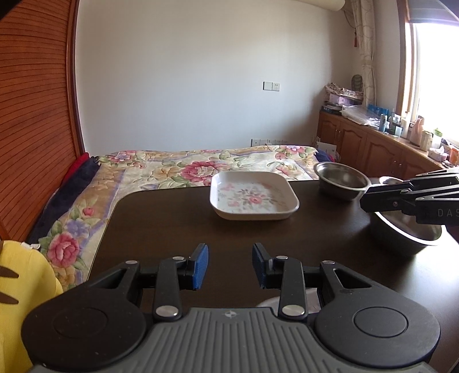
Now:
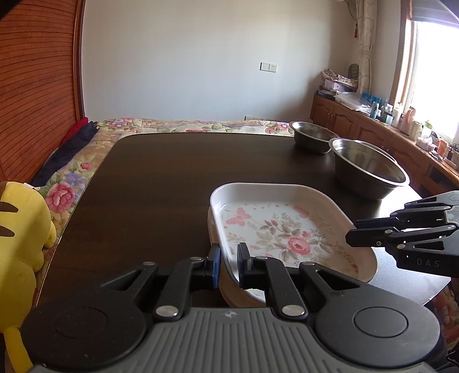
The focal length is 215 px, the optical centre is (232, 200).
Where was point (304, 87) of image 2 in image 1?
[308, 104]
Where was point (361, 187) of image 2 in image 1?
[398, 247]
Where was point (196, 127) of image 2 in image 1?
[203, 158]
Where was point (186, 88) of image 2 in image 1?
[188, 113]
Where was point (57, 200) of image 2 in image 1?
[60, 254]
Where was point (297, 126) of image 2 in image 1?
[321, 168]
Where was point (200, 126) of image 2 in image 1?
[207, 157]
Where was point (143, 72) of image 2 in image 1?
[143, 99]
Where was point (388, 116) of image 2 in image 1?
[396, 127]
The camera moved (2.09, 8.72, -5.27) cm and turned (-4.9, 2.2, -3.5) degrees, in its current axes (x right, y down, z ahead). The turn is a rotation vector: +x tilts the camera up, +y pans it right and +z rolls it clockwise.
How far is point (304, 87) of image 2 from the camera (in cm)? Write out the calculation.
In image 1: (308, 104)
Lens distortion: too large to triangulate
Depth ≈ 200.1 cm
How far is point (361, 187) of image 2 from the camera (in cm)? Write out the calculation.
In image 1: (398, 247)
Lens distortion: too large to triangulate
Depth ≈ 31.7 cm
